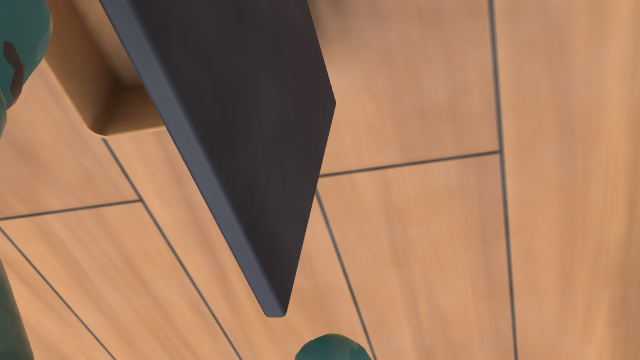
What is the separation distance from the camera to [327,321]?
0.501 metres

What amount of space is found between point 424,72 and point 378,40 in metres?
0.032

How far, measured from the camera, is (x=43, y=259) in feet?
1.553

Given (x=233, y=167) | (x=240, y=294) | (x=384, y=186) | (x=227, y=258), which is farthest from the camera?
(x=240, y=294)

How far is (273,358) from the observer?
547 mm

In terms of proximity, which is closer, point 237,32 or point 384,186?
point 237,32

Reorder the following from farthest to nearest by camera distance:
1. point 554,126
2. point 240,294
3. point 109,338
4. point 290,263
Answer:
point 109,338
point 240,294
point 554,126
point 290,263

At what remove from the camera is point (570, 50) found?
316mm

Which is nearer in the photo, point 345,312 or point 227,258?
point 227,258

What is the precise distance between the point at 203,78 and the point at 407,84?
199mm

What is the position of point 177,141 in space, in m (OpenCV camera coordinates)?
(-0.036, -0.010, 0.154)

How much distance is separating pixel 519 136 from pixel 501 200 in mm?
53

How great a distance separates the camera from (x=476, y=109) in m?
0.346

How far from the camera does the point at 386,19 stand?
312 mm

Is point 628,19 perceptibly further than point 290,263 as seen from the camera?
Yes

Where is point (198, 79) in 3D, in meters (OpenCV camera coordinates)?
(-0.031, -0.025, 0.155)

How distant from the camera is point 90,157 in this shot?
395 mm

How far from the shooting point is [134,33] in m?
0.133

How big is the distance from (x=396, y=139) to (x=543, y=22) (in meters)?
0.104

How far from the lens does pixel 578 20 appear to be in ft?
0.999

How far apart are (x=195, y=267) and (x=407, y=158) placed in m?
0.192

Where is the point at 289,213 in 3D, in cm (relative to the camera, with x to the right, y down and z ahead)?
(-1.1, 1.2, 21.3)

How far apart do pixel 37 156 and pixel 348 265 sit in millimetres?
226
